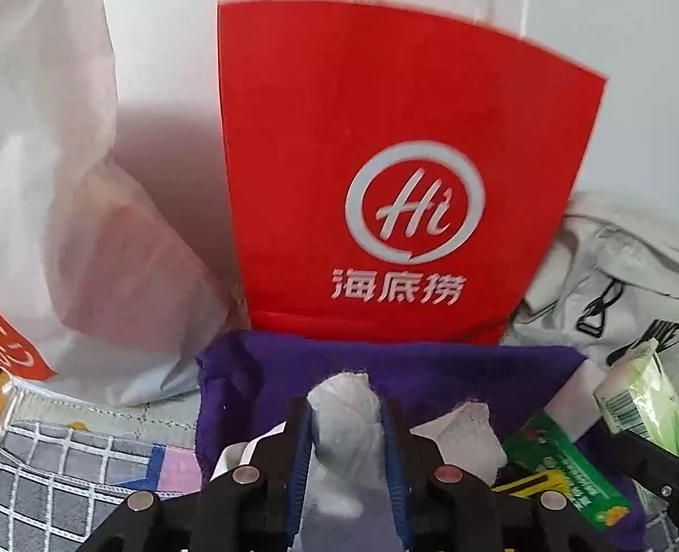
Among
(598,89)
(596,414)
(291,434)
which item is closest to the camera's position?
(291,434)

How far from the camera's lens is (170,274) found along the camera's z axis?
216 mm

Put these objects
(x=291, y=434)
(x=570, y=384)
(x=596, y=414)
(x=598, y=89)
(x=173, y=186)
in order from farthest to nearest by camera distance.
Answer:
(x=173, y=186)
(x=570, y=384)
(x=596, y=414)
(x=598, y=89)
(x=291, y=434)

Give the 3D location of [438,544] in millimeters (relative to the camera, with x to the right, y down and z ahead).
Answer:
(23, 59, 59)

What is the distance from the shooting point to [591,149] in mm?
292

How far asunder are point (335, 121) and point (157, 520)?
182 millimetres

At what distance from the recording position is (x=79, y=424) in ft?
0.705

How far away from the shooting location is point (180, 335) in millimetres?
231

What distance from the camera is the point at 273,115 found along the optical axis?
0.555 ft

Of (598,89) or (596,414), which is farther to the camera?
(596,414)

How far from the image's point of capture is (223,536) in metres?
0.052

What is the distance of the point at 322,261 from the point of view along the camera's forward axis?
233mm

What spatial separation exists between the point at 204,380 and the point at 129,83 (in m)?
0.264

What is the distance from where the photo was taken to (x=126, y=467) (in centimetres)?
20.0

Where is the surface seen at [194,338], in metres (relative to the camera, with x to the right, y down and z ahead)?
(-0.110, 0.045, 0.245)

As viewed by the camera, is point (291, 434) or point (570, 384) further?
point (570, 384)

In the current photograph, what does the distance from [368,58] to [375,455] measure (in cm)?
17.5

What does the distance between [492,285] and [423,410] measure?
114 mm

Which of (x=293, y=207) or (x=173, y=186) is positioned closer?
(x=293, y=207)

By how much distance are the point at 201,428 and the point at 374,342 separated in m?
0.152

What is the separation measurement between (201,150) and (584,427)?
0.387 meters

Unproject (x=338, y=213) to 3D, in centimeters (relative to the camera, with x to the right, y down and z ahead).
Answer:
(0.0, -3.8, 20.8)

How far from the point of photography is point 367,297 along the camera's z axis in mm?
253
